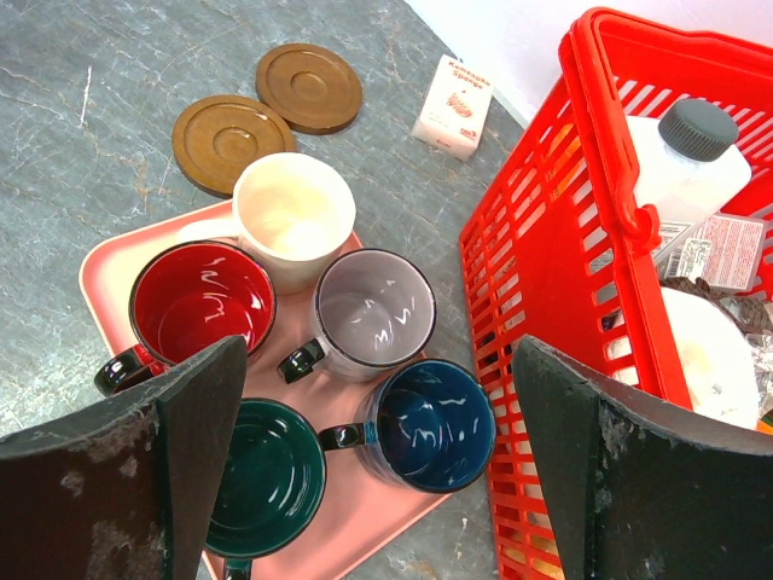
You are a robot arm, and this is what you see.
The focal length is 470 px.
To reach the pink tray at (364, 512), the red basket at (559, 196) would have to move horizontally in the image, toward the left.
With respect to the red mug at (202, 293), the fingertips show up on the right side of the frame.
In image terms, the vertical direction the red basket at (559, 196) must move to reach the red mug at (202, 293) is down.
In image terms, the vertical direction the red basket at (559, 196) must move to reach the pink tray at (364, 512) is down.
